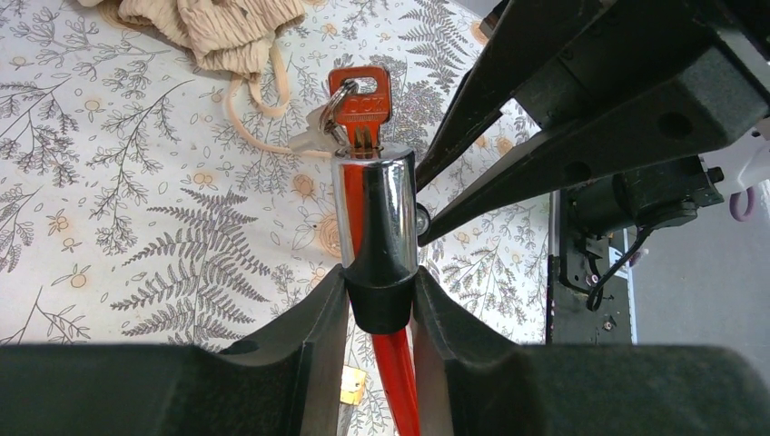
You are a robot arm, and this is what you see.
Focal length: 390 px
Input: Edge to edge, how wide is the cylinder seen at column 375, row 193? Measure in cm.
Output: around 2.3 cm
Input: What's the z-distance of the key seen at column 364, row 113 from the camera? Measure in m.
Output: around 0.111 m
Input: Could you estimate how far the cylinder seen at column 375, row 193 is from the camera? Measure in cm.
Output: around 10.9 cm
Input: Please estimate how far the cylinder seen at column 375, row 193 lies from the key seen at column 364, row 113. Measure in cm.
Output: around 2.3 cm
